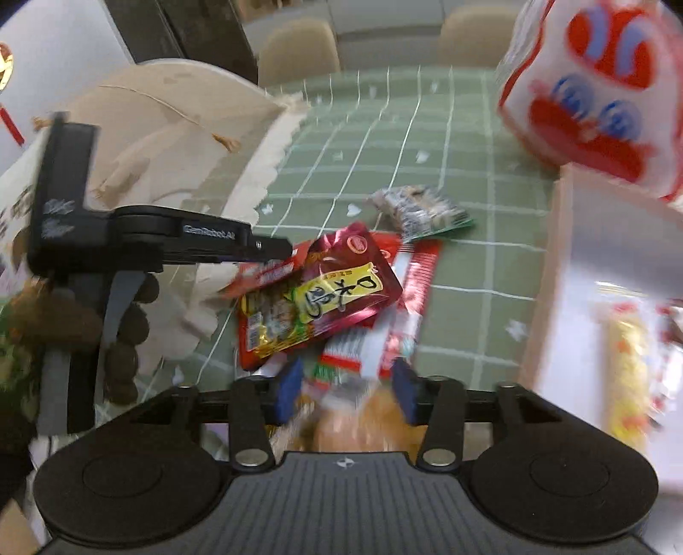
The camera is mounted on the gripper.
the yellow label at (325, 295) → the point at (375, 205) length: 0.112 meters
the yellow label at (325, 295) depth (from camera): 0.210 meters
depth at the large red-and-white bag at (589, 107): 0.181 meters
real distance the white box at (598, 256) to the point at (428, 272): 0.148 meters
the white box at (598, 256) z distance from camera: 0.198 meters
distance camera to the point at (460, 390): 0.087 meters
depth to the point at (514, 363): 0.178 meters
